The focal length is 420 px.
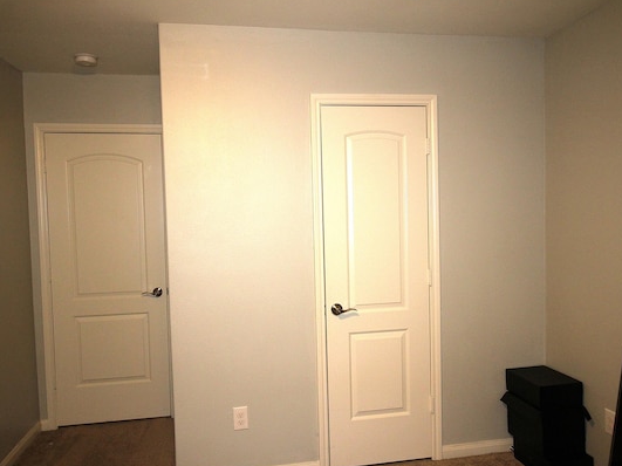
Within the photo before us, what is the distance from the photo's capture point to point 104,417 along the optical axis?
305cm

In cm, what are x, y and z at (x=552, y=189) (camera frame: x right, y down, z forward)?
(145, -26, 251)

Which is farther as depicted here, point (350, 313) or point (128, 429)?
point (128, 429)

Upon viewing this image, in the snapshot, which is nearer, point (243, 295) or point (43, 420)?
point (243, 295)

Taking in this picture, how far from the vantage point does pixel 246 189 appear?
7.58ft

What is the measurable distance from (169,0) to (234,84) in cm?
49

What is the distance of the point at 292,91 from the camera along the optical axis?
7.65 ft

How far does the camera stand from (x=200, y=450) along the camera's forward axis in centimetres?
230

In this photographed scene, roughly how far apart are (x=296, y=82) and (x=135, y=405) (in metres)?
2.56

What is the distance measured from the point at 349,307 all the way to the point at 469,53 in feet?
5.43

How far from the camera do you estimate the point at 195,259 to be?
7.47 ft

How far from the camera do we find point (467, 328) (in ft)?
8.29

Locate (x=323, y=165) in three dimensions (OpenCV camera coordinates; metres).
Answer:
(0.07, -0.38, 2.36)

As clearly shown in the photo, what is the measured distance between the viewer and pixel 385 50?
7.88 ft

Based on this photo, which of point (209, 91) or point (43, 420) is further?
point (43, 420)

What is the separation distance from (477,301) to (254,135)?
1643mm

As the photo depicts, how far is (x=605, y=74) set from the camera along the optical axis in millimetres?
2151

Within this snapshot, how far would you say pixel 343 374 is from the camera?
2.42 m

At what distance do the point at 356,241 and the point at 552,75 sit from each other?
5.04ft

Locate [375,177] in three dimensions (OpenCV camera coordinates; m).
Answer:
(0.37, -0.32, 2.41)

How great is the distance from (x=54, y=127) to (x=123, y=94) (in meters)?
0.53
